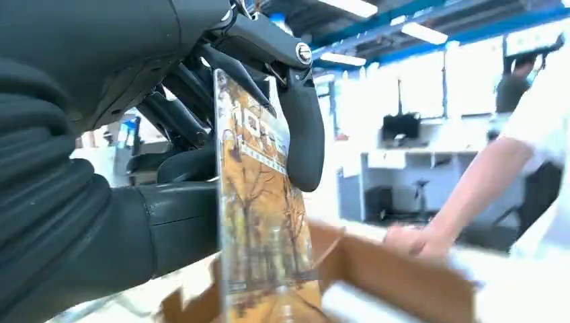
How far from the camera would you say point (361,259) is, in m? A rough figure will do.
It's 0.21 m away.
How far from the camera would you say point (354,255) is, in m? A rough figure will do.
It's 0.21 m away.
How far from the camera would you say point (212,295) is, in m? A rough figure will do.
It's 0.27 m away.
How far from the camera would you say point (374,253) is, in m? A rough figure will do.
It's 0.20 m away.
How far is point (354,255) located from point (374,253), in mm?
Best guess: 18 mm.
